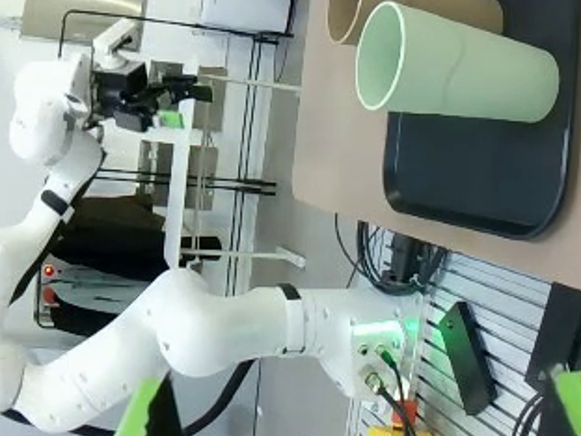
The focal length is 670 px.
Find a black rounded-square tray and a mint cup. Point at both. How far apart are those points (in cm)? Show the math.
Black rounded-square tray: at (492, 176), depth: about 62.9 cm
Mint cup: at (429, 64), depth: about 48.4 cm
Difference across the image: about 11.5 cm
Depth difference = 62.9 - 48.4 = 14.5 cm
Total distance = sqrt(difference across the image^2 + depth difference^2) = sqrt(11.5^2 + 14.5^2) = 18.5 cm
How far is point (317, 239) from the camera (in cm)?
353.0
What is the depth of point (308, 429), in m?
3.559
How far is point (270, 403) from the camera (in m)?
4.190
